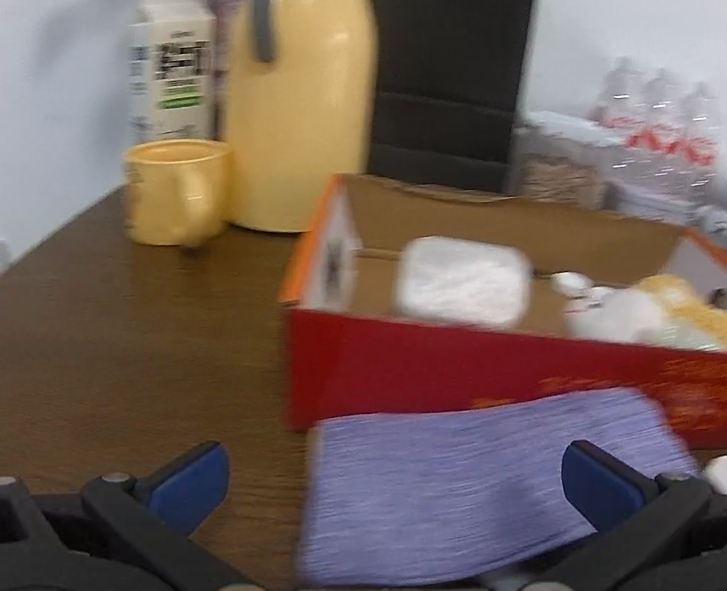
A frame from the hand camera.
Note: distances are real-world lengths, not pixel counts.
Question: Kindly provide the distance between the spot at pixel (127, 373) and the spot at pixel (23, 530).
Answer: I'd say 22.6cm.

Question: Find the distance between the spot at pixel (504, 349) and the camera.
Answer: Around 22.0cm.

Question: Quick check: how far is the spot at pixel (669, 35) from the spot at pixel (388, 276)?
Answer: Looks like 56.1cm.

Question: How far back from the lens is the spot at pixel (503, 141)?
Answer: Somewhere near 56.3cm.

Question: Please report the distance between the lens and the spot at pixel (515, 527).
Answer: I'd estimate 16.1cm.

